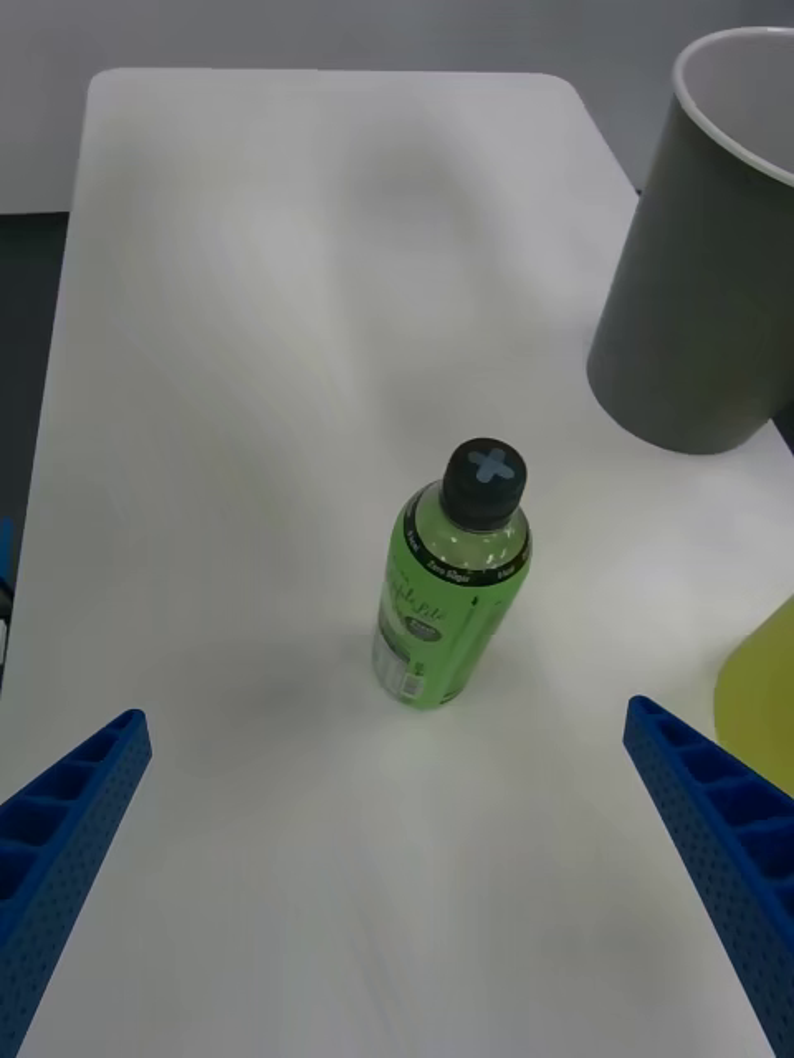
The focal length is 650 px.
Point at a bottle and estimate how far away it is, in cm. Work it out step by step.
Location: (450, 567)
Endpoints: (391, 539), (511, 603)
Apparent span = sqrt((511 - 391)^2 + (603 - 539)^2) = 136 px
Physical span: about 5.9 cm
Depth = focal length * physical span / apparent span = 650 * 5.9 / 136 = 28.2 cm
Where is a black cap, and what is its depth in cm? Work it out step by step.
Location: (480, 483)
Endpoints: (468, 530), (497, 442)
Apparent span = sqrt((497 - 468)^2 + (530 - 442)^2) = 93 px
Physical span: about 3.5 cm
Depth = focal length * physical span / apparent span = 650 * 3.5 / 93 = 24.5 cm
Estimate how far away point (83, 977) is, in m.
0.311
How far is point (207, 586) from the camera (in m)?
0.430
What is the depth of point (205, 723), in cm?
38.3
